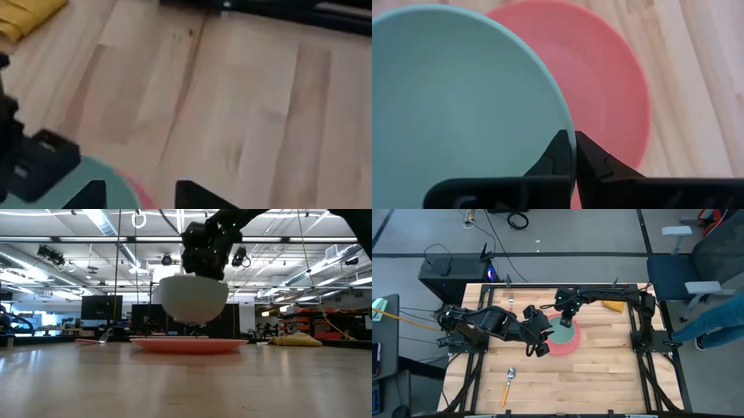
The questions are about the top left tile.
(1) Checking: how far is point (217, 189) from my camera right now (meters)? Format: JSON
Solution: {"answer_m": 0.494}
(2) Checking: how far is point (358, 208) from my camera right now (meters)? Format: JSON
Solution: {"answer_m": 0.502}
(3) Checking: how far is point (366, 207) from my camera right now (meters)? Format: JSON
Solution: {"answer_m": 0.504}
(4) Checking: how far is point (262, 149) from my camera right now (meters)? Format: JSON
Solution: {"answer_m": 0.532}
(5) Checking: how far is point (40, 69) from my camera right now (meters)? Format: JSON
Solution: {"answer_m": 0.567}
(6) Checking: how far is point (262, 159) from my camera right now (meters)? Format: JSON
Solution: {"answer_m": 0.524}
